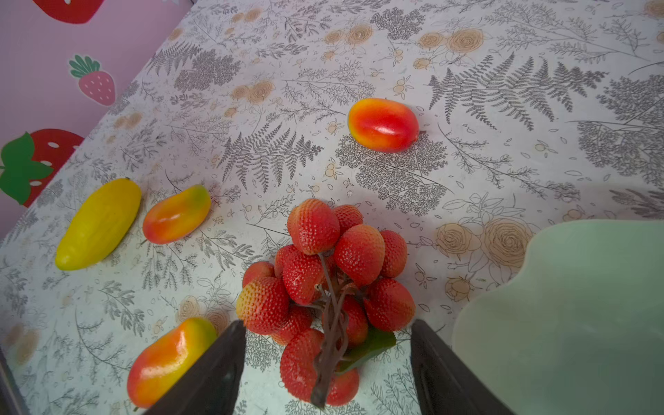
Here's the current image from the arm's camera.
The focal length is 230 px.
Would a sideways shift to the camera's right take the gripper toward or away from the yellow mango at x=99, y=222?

Away from.

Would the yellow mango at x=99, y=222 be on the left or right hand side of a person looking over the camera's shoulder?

Left.

